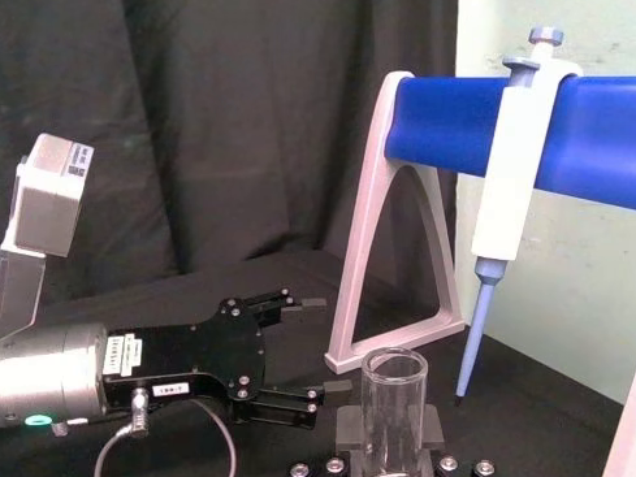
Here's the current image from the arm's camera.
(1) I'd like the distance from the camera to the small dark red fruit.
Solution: The camera can't see the small dark red fruit from here.
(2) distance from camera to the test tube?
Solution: 13.7 cm.
